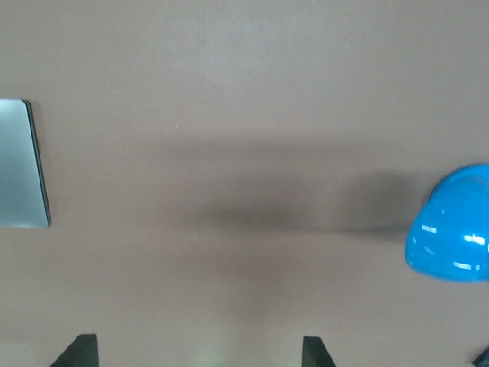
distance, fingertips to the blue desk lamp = 28.2 cm
